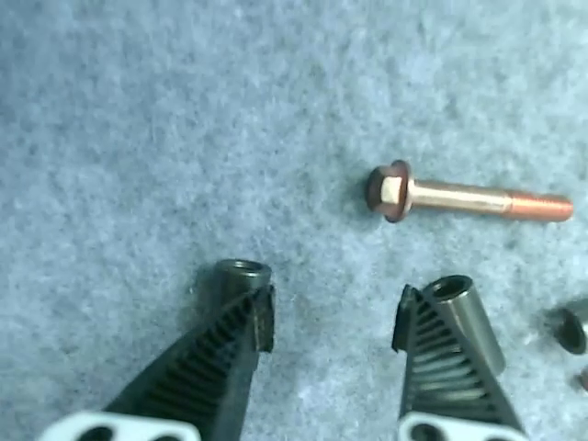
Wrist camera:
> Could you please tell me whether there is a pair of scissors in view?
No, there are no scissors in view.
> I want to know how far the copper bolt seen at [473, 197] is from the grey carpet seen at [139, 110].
Best guess: 11.0 cm.
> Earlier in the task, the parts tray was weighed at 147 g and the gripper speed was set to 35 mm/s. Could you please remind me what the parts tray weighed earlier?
The parts tray weighed 147 g.
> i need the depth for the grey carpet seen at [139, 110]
I'd say 12.9 cm.
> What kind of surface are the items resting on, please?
A mottled bluish-grey, felt-like surface
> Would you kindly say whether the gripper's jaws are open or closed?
They are open.
